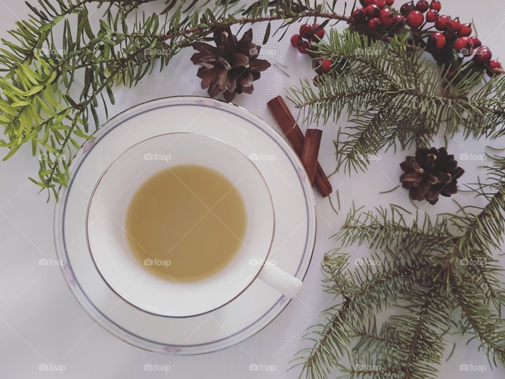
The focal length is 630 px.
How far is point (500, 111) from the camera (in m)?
0.329
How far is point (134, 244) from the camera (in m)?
0.348
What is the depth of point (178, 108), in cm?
34.9
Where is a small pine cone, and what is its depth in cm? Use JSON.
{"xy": [229, 63], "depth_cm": 35.5}
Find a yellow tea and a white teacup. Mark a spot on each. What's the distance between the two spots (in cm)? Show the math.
Yellow tea: pixel (185, 222), depth ≈ 35.7 cm
White teacup: pixel (155, 286), depth ≈ 34.1 cm
Difference in the image plane ≈ 3.6 cm
Depth difference = 35.7 - 34.1 = 1.6 cm
Distance = √(difference in the image plane² + depth difference²) = √(3.6² + 1.6²) = 3.9 cm
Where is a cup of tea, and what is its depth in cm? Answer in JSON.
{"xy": [183, 226], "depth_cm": 35.7}
